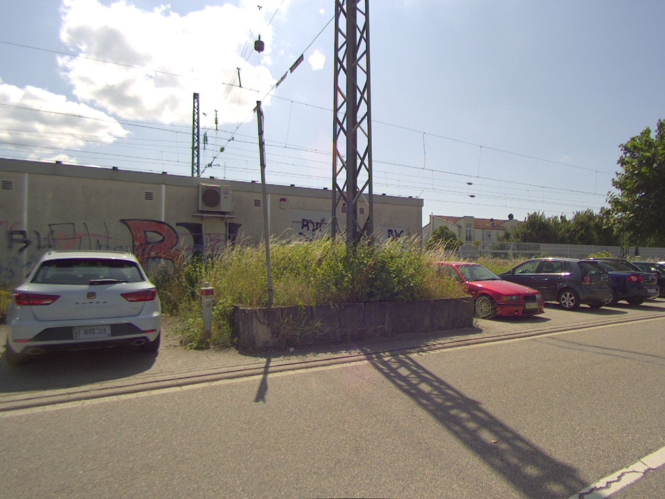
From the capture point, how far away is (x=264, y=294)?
6.85 metres

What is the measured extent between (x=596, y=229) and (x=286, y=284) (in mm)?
64689

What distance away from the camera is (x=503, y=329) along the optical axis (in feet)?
25.8

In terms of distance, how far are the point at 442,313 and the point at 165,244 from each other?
792cm

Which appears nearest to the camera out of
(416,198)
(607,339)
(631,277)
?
(607,339)

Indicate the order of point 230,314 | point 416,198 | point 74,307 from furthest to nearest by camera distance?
point 416,198
point 230,314
point 74,307

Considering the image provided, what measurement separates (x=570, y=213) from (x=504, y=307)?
57.0 meters

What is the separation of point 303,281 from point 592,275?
9026 millimetres

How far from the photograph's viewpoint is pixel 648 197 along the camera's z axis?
58.2 ft

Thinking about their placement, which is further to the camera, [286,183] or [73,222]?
[286,183]

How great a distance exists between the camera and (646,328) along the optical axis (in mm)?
8415

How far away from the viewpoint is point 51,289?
497cm

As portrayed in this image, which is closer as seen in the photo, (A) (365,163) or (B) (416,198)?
(A) (365,163)

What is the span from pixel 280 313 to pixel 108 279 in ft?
7.56

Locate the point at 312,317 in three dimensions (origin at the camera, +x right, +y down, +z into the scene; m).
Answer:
(-0.31, 1.03, 6.51)

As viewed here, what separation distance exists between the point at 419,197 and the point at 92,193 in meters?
10.6

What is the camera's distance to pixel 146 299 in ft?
18.2

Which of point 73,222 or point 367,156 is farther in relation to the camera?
point 73,222

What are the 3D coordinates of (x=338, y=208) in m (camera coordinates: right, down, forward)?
(0.21, -1.37, 14.12)

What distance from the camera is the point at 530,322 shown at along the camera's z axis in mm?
8808

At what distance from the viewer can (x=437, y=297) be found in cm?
779

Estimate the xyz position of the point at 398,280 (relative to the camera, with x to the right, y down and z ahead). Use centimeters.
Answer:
(120, 54, 738)

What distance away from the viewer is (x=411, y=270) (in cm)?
798
